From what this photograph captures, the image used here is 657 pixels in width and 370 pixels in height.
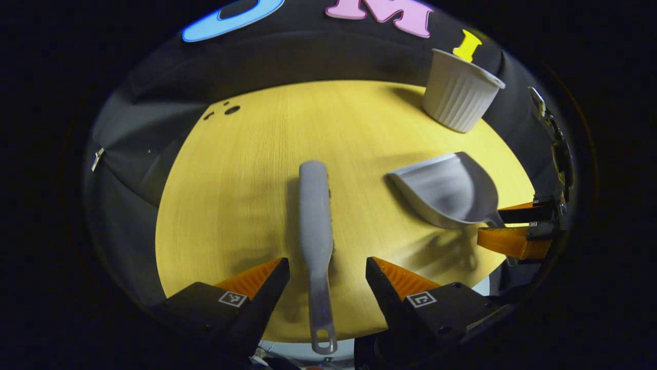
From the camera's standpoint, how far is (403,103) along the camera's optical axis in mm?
308

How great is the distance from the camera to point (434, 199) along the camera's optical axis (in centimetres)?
18.4

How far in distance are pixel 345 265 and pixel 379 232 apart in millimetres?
55

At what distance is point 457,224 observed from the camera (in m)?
0.140

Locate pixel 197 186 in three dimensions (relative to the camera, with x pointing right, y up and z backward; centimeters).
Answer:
(-20.4, 0.1, -19.7)

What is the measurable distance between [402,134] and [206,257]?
35.4 cm

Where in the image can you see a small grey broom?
(315,226)

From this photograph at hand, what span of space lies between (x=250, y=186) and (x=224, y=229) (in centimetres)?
7.2

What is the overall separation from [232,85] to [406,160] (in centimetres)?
49.0

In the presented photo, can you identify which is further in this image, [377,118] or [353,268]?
[377,118]

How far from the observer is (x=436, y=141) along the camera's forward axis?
0.787 feet

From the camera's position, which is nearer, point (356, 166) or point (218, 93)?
point (356, 166)

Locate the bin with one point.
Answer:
(460, 92)

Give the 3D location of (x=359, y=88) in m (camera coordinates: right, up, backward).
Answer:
(0.079, 0.284, -0.341)

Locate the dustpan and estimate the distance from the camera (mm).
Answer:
[451,190], 190 mm

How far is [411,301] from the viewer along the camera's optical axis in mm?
54

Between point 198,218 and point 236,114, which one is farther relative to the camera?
point 236,114

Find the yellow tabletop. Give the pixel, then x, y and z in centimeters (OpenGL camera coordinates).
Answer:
(242, 174), at (-12.0, 2.0, -20.6)

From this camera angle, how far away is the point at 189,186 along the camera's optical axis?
0.197m

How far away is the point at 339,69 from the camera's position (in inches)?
13.45

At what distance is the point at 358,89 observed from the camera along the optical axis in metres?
0.337
